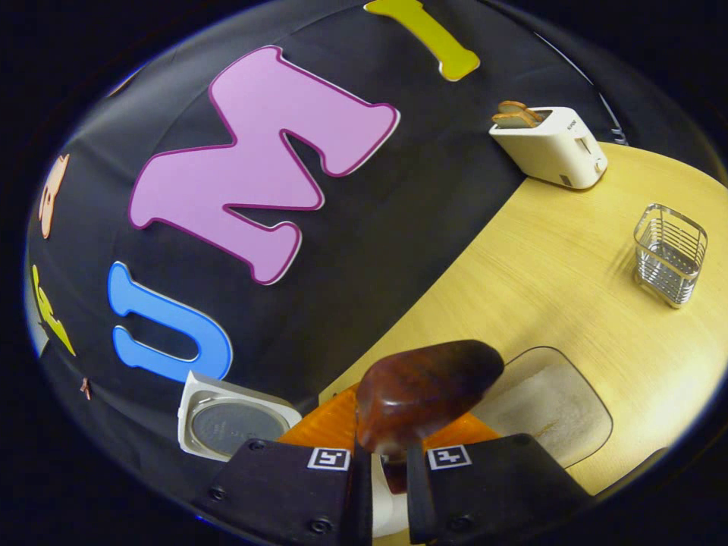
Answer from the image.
How far away from the viewer does pixel (369, 167) sit?
=> 33.4 centimeters.
How far away from the viewer does pixel (569, 235) sit?
=> 30.6 centimeters.
How far away from the viewer does pixel (581, 256) sit?
=> 27.1 centimeters.
How far away from the viewer does pixel (568, 346) sit?
=> 22.9 centimeters.
How far away from the viewer does pixel (390, 447) sit?
=> 7.0 centimeters.
How far away from the viewer does pixel (336, 139) sit?
=> 28.8 centimeters.
distance from camera to pixel (443, 246)?
=> 47.8 centimeters.
Could you tell me how far apart pixel (581, 256) and pixel (390, 447) really are?
=> 40.6 centimeters.
